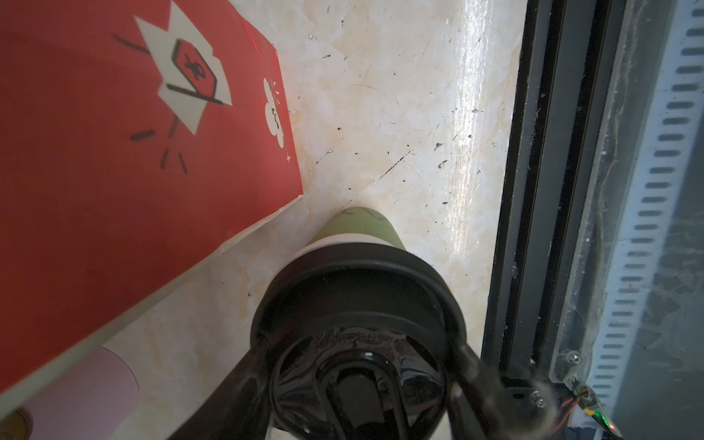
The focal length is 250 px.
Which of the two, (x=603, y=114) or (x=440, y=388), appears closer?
(x=440, y=388)

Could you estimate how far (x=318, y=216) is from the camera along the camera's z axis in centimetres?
22.0

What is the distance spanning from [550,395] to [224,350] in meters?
0.331

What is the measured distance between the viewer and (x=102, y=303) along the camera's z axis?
5.2 centimetres

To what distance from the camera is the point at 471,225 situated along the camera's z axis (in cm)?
21.5

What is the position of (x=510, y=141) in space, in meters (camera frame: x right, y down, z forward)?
(0.126, -0.052, 0.200)

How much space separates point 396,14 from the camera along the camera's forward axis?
0.588 feet

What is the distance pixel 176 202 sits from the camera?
0.071 metres

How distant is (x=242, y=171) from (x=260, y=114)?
3.4cm

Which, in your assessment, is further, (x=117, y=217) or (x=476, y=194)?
(x=476, y=194)

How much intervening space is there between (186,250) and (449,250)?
20.1cm

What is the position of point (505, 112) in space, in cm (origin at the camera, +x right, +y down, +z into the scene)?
(11.6, -7.1, 19.2)

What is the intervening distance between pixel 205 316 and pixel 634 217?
399 mm

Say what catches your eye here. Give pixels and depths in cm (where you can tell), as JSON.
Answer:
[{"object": "black sip lid", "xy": [358, 281]}, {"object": "green paper cup", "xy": [354, 224]}, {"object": "paper bag", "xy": [133, 152], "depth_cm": 5.8}]

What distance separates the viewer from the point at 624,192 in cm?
19.7

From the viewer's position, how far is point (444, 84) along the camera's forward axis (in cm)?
18.9

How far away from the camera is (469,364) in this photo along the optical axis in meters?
0.075

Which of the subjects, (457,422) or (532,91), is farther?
(532,91)
